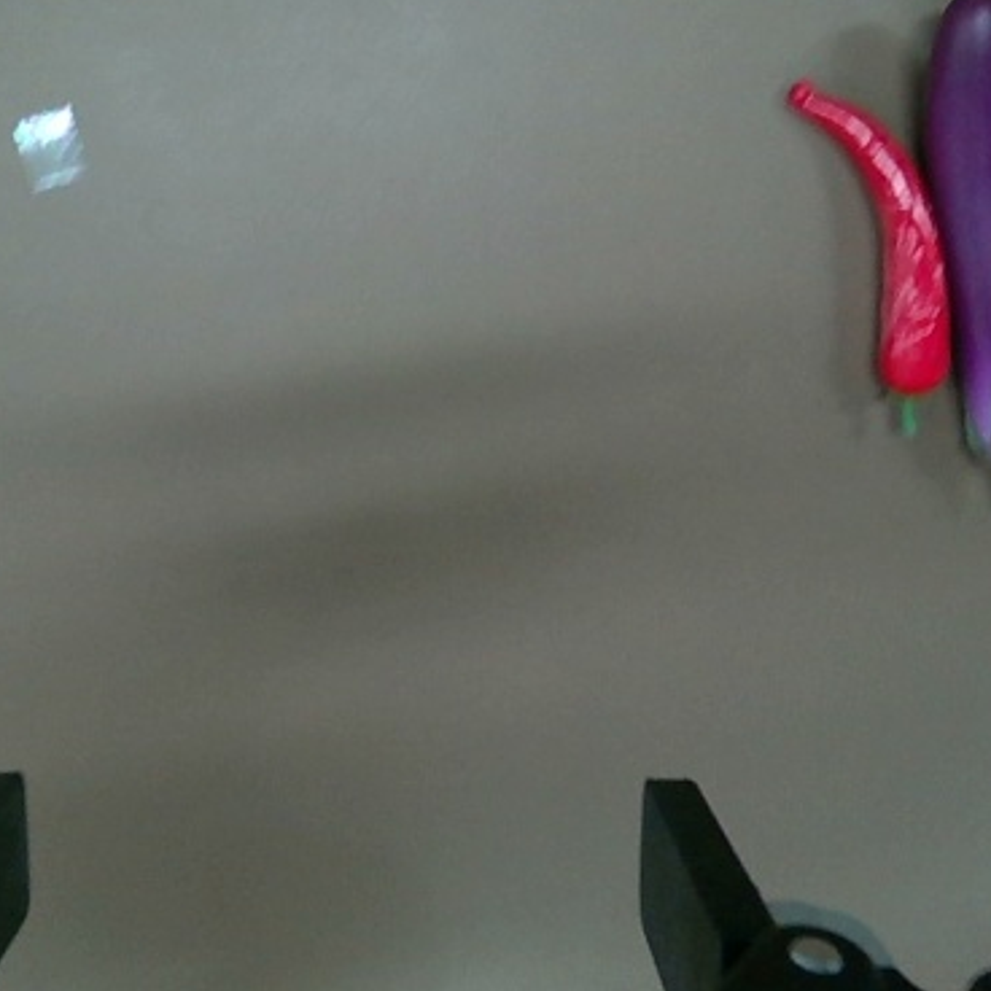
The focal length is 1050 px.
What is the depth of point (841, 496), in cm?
53.3
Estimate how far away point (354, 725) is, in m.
0.535
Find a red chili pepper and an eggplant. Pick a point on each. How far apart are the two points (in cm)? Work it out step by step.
Red chili pepper: pixel (914, 265), depth ≈ 49.3 cm
Eggplant: pixel (973, 144), depth ≈ 46.9 cm
Gap across the image ≈ 5.4 cm
Depth gap = 49.3 − 46.9 = 2.4 cm
Total distance = √(gap across the image² + depth gap²) = √(5.4² + 2.4²) = 5.9 cm
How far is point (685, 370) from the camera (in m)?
0.515
